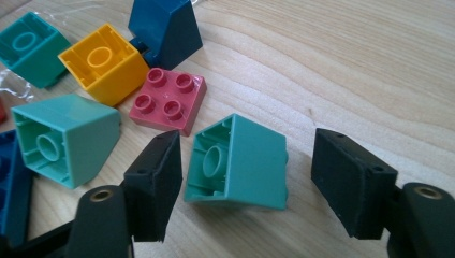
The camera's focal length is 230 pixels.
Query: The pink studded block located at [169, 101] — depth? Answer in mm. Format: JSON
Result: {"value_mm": 113}
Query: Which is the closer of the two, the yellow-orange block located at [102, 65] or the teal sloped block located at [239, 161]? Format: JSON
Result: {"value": "teal sloped block"}
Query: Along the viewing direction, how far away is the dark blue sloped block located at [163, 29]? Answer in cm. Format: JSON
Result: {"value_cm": 11.8}
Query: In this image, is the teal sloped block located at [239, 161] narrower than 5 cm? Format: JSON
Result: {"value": true}
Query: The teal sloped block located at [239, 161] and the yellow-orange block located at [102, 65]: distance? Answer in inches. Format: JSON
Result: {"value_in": 3.4}
